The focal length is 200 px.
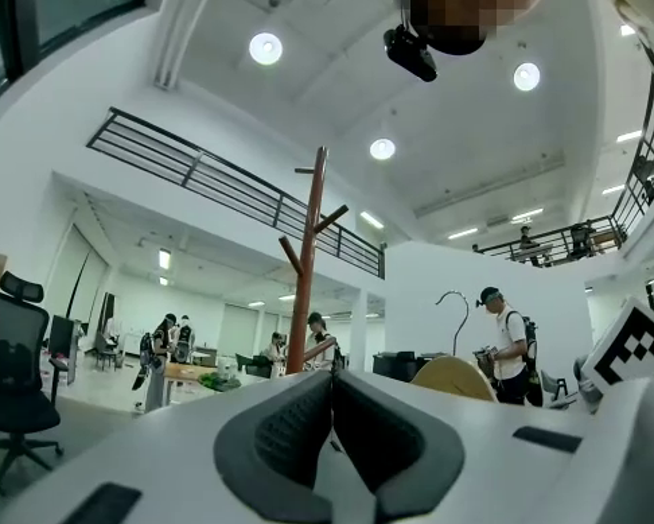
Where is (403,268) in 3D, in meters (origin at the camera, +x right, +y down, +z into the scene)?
(1.992, 0.167, 5.128)

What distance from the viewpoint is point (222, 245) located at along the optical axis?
10.270 feet

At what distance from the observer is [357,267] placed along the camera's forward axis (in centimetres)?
488.6

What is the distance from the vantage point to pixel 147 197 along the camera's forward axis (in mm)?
2172

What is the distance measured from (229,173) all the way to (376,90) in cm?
348.1

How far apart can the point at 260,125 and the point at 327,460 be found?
5.61m

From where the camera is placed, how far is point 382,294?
5.29m

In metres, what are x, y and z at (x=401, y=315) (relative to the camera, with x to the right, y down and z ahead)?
(1.831, 1.314, 4.694)

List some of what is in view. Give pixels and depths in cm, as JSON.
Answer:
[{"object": "coat stand", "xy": [308, 252], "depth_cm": 45.9}]

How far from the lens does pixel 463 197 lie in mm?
5695

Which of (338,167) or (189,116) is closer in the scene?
(189,116)

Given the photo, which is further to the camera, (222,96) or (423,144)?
(423,144)

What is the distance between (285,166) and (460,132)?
14.121 feet

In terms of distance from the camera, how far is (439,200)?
602.0cm

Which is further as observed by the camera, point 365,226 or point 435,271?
point 365,226

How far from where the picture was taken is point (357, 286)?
4.69 metres

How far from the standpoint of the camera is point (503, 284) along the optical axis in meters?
3.14

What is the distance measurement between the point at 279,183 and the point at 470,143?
4.82 metres
